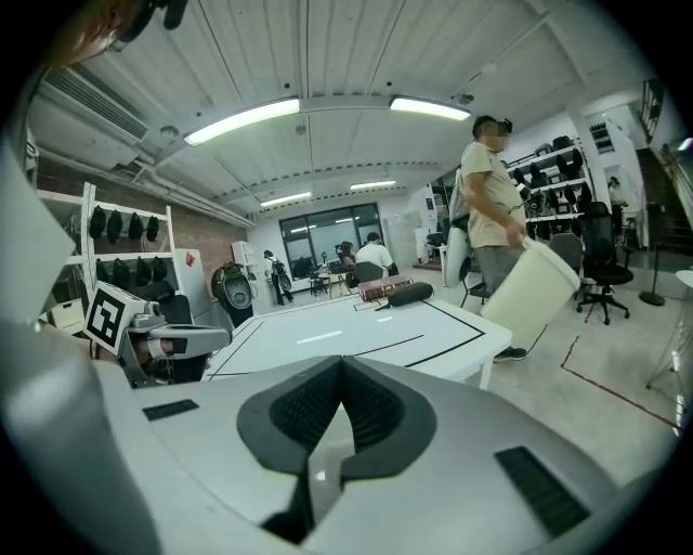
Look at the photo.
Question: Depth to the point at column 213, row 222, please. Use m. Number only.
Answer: 3.07

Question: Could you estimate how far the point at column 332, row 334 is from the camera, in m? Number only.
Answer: 0.45

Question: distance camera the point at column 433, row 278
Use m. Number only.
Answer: 3.58

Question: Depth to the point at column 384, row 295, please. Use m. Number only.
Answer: 0.66

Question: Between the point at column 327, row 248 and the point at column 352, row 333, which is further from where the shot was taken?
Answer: point at column 327, row 248

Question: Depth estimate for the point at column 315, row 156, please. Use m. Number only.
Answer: 2.69

